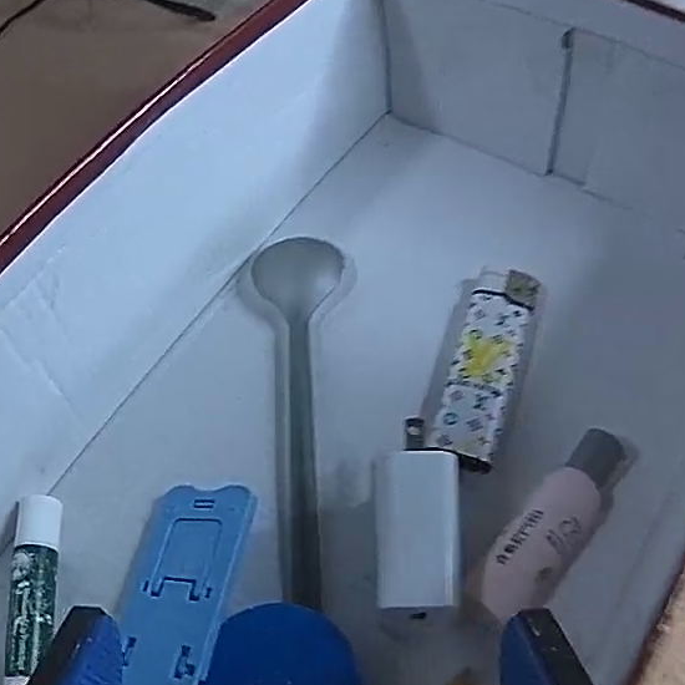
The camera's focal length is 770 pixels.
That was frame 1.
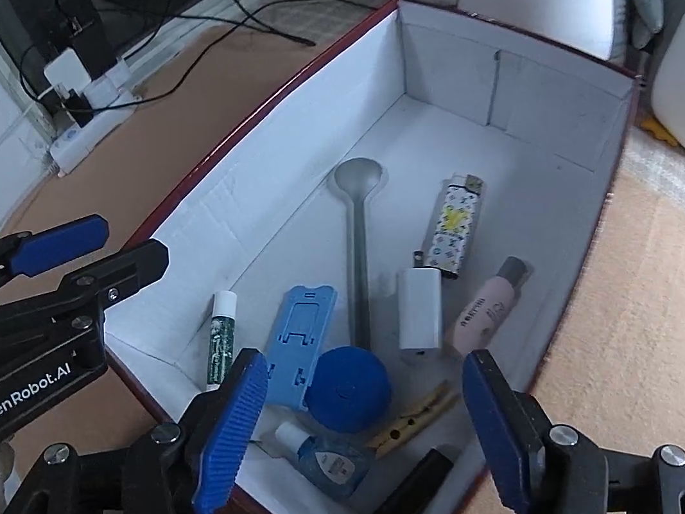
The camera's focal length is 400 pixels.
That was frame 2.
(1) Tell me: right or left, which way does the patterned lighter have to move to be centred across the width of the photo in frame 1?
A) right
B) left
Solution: B) left
